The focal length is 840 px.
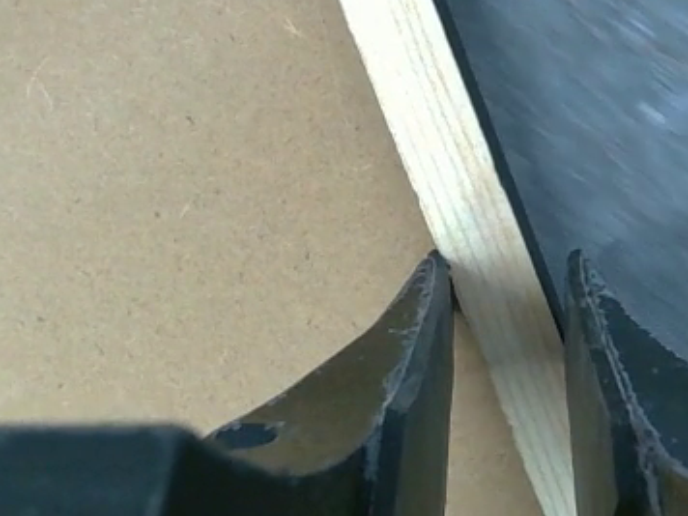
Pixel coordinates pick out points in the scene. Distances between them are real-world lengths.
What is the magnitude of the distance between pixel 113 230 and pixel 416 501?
0.097 metres

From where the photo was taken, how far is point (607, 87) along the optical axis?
0.488ft

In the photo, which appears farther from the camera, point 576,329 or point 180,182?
point 180,182

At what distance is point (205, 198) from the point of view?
0.165m

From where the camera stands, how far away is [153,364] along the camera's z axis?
176 millimetres

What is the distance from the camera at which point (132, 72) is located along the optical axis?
162 millimetres

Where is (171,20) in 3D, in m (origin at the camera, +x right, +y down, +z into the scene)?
(-0.031, -0.043, 0.158)

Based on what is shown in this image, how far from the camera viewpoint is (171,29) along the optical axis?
159mm

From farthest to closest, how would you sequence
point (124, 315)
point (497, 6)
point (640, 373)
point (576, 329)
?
1. point (124, 315)
2. point (497, 6)
3. point (576, 329)
4. point (640, 373)

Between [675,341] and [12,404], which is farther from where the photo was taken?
[12,404]

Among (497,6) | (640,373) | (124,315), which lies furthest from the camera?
(124,315)

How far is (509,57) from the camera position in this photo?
152mm

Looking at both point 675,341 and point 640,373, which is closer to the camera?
point 640,373

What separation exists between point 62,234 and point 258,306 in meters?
0.039

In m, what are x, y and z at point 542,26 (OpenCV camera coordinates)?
(0.037, -0.043, 0.149)

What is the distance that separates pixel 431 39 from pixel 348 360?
0.216ft

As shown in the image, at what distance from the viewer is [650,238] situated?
15.3 cm

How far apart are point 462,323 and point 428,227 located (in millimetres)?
20

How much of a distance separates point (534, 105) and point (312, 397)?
8.5cm

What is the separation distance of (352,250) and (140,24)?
56 millimetres

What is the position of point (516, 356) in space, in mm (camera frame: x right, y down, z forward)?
(32, 18, 151)

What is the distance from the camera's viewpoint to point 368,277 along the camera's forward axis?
0.163m

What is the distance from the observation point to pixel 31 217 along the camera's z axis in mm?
173
